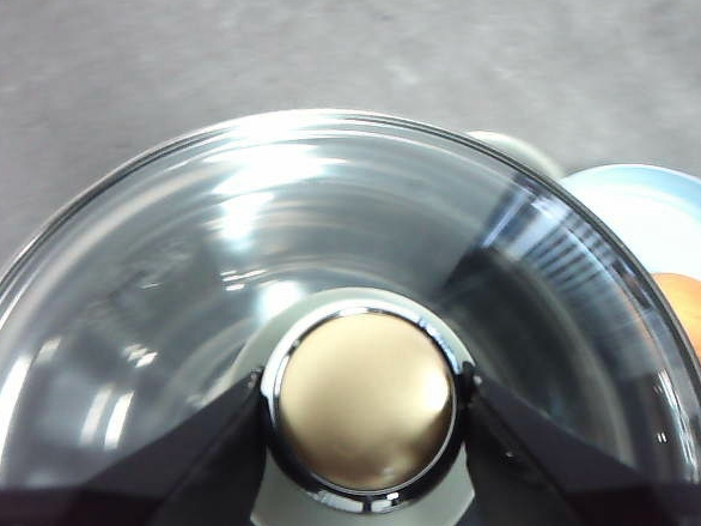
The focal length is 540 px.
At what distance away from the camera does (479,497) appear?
108 mm

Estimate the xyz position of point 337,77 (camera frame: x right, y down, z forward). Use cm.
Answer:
(-0.9, -14.0, 41.5)

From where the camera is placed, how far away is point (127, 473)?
8.3 cm

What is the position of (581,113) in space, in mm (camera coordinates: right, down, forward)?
(179, -116, 419)

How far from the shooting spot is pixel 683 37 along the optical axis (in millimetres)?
462

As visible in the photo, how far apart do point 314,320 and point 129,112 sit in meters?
0.33

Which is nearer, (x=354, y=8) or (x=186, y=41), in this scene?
(x=186, y=41)

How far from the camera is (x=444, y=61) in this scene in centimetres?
43.0

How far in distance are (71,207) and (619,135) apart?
390mm

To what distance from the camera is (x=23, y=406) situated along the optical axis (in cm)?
15.8

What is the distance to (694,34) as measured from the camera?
0.47m

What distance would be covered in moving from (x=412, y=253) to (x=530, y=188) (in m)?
0.04

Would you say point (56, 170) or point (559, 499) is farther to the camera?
point (56, 170)

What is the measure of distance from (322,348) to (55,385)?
100 millimetres

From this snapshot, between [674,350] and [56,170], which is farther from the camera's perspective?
[56,170]

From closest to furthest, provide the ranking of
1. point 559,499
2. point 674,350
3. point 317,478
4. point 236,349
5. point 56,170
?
point 559,499, point 317,478, point 674,350, point 236,349, point 56,170

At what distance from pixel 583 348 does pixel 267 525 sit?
111 millimetres

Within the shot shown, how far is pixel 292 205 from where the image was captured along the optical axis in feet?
0.59

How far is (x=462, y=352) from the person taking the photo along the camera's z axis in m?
0.12

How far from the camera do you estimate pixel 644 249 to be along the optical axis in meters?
0.37

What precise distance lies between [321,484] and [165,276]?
0.10 metres

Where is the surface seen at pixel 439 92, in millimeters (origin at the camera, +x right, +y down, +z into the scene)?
(68, -130, 417)

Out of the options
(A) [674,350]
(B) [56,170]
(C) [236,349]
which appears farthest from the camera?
(B) [56,170]
